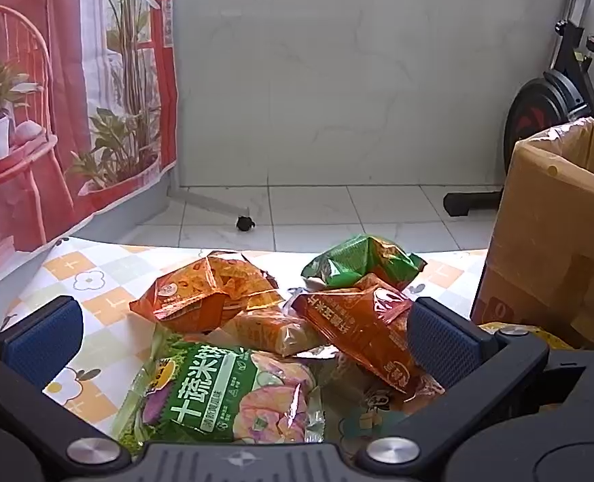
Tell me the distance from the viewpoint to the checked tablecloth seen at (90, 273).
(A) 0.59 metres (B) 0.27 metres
A

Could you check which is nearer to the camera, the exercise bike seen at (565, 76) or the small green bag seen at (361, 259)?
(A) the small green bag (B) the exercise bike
A

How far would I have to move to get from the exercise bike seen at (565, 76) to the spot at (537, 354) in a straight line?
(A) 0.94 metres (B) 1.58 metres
B

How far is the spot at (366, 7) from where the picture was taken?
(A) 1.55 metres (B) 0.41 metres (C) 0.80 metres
A

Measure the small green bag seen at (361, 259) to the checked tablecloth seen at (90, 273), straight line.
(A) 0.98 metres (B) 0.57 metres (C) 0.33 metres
C

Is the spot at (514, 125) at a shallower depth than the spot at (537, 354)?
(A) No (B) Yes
A

